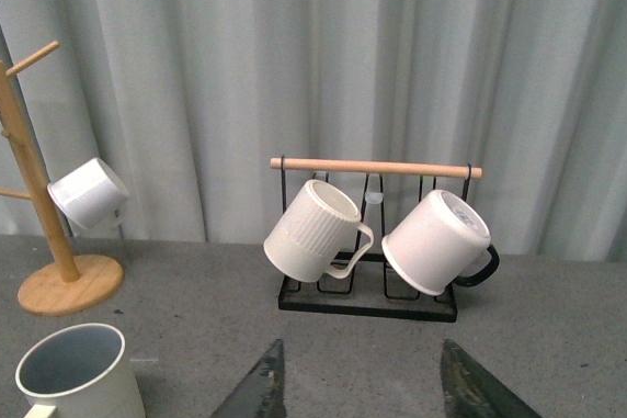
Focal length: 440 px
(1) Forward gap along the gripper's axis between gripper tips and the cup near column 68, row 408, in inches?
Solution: 5.8
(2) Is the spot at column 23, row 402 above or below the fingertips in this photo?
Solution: below
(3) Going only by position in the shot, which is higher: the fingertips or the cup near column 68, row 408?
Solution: the fingertips
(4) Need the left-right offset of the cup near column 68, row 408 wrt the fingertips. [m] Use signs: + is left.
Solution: 0.198
